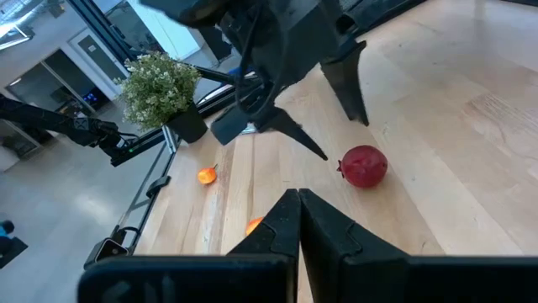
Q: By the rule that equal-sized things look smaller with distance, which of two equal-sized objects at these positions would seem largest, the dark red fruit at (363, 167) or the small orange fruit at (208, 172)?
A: The dark red fruit.
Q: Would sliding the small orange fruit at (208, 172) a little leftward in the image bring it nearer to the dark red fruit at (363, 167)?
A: No.
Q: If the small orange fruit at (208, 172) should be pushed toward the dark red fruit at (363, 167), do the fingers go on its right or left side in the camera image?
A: Left.
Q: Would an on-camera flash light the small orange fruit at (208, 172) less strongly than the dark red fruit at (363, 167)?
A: Yes.
